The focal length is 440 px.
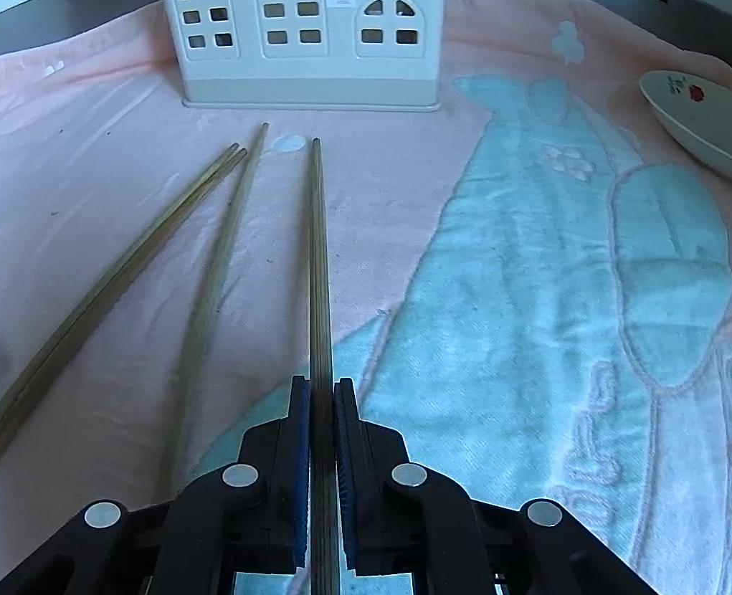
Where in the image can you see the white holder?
(311, 29)

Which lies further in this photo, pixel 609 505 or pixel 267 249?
pixel 267 249

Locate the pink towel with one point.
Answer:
(66, 195)

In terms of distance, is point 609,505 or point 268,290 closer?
point 609,505

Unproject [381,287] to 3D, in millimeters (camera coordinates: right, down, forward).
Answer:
(6, -4, 177)

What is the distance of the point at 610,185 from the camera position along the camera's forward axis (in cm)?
23.1

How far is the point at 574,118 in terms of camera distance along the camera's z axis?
0.291 meters

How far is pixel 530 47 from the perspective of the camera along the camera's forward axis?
35.0cm

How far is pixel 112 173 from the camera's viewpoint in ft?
0.772

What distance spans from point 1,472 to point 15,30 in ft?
1.750

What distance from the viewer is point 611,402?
0.141m

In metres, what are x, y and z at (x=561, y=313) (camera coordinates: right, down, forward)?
(0.080, 0.007, 0.167)

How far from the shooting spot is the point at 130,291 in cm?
17.2

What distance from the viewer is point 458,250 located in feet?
0.626

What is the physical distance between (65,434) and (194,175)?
0.518 ft

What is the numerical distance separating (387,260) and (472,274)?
37 mm

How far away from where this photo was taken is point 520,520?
0.214 ft

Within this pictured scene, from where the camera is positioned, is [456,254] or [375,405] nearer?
[375,405]

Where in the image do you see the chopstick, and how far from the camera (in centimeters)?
(317, 252), 18.0 centimeters

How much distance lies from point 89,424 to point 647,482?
19.7cm
